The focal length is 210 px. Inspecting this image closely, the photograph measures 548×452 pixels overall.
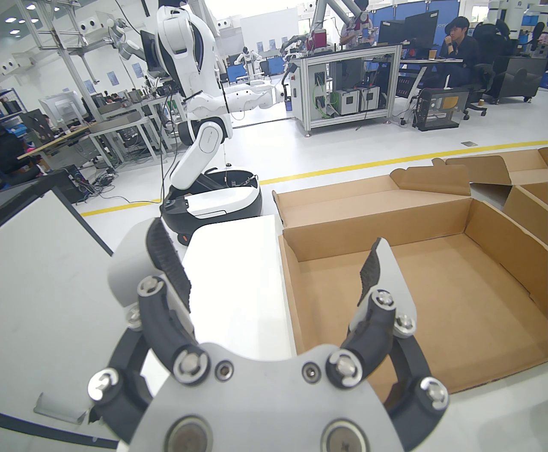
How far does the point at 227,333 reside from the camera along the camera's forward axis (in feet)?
0.921

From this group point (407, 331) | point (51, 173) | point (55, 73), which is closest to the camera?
point (407, 331)

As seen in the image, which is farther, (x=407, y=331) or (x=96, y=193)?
(x=96, y=193)

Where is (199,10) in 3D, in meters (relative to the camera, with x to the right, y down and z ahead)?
(-1.253, -4.043, 3.495)

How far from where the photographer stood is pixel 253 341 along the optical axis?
0.267 m

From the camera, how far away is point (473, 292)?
252mm

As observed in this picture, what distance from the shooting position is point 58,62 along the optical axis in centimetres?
333.5

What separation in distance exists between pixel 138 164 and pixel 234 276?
3674 millimetres

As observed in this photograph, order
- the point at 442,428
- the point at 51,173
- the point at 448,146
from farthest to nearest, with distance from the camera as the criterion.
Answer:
the point at 51,173 → the point at 448,146 → the point at 442,428

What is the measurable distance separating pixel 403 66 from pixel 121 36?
3.799 metres

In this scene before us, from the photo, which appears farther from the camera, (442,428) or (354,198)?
(354,198)

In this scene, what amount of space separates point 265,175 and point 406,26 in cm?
245.4

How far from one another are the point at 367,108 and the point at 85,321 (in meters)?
3.463

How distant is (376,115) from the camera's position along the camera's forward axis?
9.080 ft

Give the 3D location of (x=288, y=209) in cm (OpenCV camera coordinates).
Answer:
(5.1, -4.5, 49.0)

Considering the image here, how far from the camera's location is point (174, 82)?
0.934m

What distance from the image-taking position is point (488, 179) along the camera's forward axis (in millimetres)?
362

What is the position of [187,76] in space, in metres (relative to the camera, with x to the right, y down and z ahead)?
(-0.363, -0.691, 0.897)

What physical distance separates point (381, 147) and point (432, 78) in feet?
4.063

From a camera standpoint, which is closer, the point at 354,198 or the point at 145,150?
the point at 354,198

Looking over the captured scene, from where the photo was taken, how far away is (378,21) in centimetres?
270.2

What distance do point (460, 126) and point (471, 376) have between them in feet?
11.113

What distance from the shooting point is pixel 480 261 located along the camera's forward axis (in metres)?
0.284
